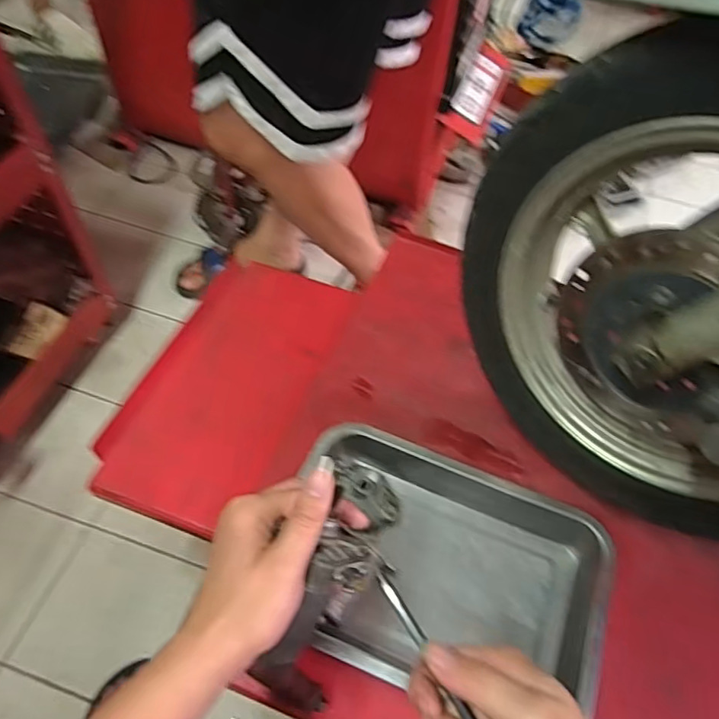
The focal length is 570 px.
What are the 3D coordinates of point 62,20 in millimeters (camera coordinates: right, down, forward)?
(-762, -872, 1513)

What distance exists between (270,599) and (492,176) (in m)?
0.40

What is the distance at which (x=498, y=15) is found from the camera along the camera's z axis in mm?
1614

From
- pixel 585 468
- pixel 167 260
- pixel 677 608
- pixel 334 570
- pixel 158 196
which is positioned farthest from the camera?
pixel 158 196

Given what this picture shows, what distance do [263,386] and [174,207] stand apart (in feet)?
2.60

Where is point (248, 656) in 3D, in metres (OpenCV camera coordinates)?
(-0.061, 0.164, 0.323)

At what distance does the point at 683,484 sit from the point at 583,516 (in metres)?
0.10

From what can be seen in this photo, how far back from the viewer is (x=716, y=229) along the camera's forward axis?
0.45 meters

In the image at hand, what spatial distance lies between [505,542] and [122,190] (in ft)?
3.82

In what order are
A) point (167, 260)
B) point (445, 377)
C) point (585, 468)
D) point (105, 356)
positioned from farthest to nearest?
1. point (167, 260)
2. point (105, 356)
3. point (445, 377)
4. point (585, 468)

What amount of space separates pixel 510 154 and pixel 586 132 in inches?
3.08

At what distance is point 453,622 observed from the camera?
0.55 metres

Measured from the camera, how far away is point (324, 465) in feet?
1.15

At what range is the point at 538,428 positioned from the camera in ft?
2.00

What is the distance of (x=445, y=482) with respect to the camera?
608mm

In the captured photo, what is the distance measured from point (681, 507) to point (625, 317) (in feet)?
0.66

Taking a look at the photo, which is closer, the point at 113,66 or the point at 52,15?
the point at 113,66

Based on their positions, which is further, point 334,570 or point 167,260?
point 167,260

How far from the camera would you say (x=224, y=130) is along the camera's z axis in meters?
0.74

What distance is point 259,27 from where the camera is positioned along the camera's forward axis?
580 mm

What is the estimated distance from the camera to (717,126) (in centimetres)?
38.3

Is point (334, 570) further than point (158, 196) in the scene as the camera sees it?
No

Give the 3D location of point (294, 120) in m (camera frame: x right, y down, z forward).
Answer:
(-0.075, -0.277, 0.670)
